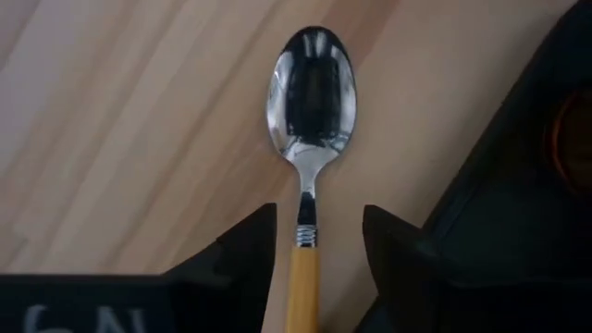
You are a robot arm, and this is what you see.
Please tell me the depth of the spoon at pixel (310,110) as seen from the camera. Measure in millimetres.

~132 mm.

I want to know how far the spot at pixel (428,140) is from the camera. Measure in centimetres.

~14.4 cm.

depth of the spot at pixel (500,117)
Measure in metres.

~0.141 m.

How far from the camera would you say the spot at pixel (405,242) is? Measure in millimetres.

~76 mm.

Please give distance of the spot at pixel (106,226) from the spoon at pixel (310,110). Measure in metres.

~0.108 m.

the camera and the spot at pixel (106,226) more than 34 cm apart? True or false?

False.

